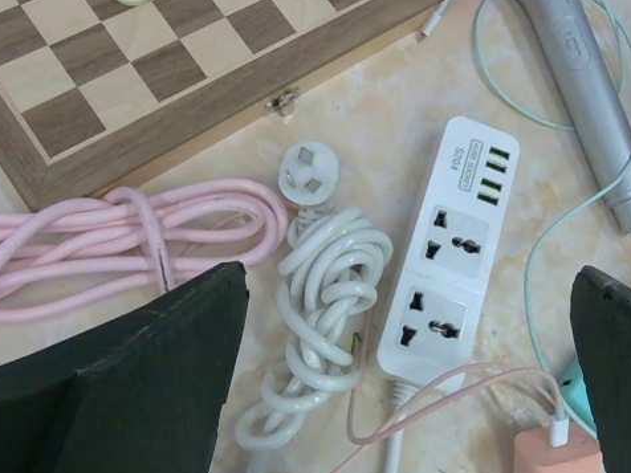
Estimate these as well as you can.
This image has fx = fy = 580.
the white power strip @ (430,326) tip-to-tip length: 0.159 m.
depth to the chessboard: 0.312 m.
the white power strip @ (430,326) width estimate: 0.051 m.
the white power strip @ (430,326) camera distance: 0.307 m.
